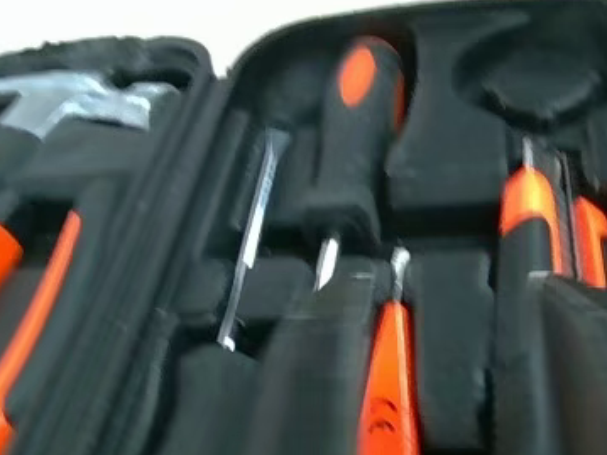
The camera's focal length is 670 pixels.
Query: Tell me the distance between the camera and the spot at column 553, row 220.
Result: ~5.9 inches
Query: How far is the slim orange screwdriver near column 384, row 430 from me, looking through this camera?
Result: ~5.0 inches
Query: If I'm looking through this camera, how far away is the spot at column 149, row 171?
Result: ~7.5 inches
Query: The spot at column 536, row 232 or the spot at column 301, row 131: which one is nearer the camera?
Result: the spot at column 536, row 232
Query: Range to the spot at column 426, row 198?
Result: ~6.6 inches
